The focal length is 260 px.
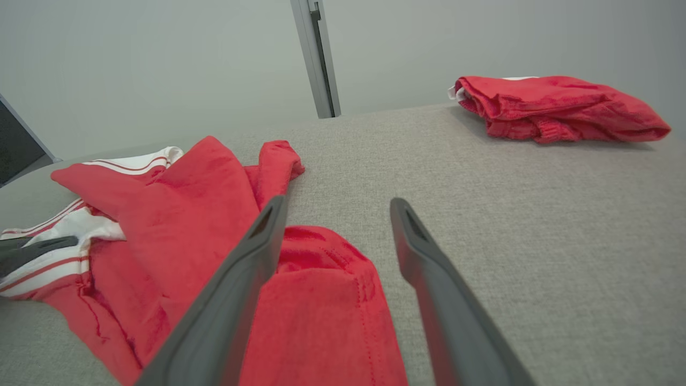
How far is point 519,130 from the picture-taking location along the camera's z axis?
0.250 m

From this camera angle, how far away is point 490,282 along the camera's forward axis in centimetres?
15.4

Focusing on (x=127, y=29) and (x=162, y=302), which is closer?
(x=162, y=302)

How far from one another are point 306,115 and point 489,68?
446mm

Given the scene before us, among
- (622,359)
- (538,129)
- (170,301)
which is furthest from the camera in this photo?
(538,129)

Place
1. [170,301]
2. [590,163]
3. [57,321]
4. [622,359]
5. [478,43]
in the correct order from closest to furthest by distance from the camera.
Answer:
[622,359], [170,301], [57,321], [590,163], [478,43]

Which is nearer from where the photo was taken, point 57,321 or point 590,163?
point 57,321

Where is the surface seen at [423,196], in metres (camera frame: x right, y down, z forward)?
(0.068, 0.006, 0.216)

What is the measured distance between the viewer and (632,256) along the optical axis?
5.92 inches

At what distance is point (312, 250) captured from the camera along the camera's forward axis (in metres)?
0.169

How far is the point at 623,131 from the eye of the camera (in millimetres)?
224

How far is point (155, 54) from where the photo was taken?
633mm

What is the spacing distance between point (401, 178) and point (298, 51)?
0.500 m

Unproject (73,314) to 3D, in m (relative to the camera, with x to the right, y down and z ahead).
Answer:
(-0.180, 0.085, 0.167)

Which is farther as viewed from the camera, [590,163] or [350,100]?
[350,100]

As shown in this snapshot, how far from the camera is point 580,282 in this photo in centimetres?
14.5

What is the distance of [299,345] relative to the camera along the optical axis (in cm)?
13.2

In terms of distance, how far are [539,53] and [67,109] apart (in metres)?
1.267

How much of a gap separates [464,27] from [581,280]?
567mm

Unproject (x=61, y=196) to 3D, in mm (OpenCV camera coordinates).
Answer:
(-375, 10, 337)

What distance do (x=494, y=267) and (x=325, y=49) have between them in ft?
1.925

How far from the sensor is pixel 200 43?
607 mm

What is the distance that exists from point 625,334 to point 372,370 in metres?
0.129
